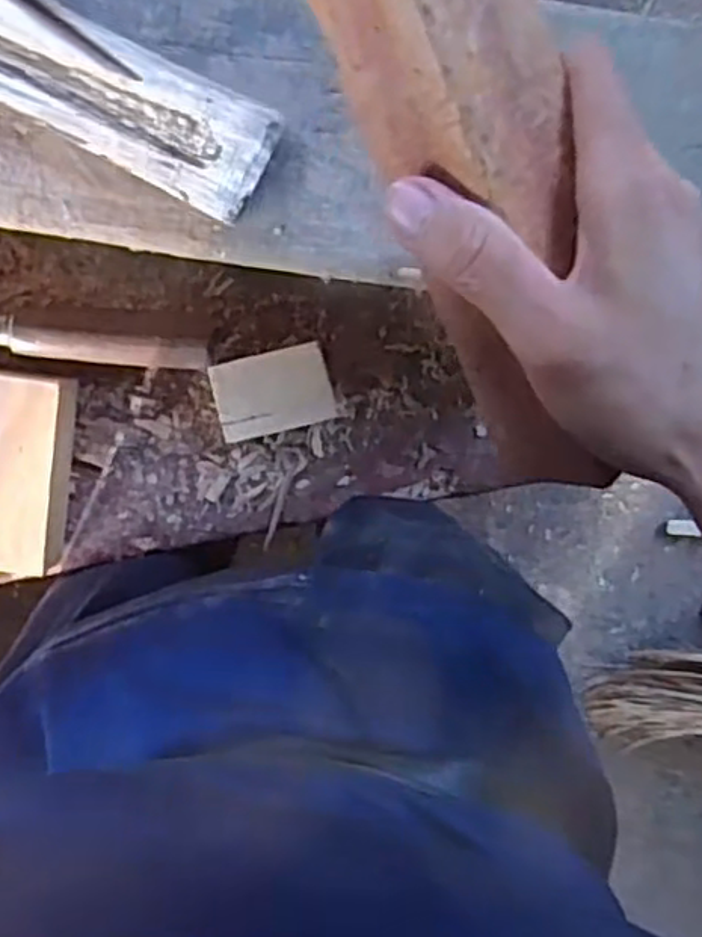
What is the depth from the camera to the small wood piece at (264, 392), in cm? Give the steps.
Opposite edges: (215, 406), (330, 379)
True size across the line of sight ~ 7.9 cm
Size in pixels = sqrt((330 - 215)**2 + (406 - 379)**2) = 118 px
Focal length ~ 910 px
Depth = focal length * true size / size in pixels = 910 * 7.9 / 118 = 60.9 cm
